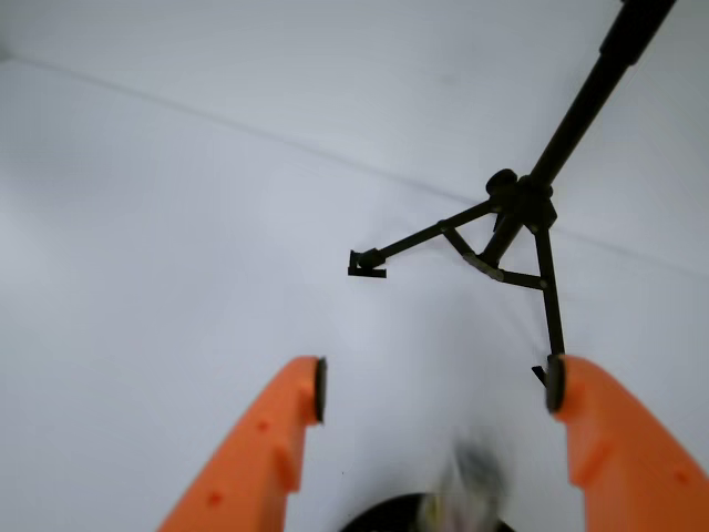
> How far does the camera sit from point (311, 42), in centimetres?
Approximately 32.0 cm.
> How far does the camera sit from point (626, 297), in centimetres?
Approximately 33.0 cm.
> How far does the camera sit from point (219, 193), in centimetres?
Approximately 34.4 cm.
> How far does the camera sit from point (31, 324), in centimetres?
Approximately 25.6 cm.
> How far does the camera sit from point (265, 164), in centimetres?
Approximately 37.3 cm.
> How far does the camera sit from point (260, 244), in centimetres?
Approximately 31.6 cm.
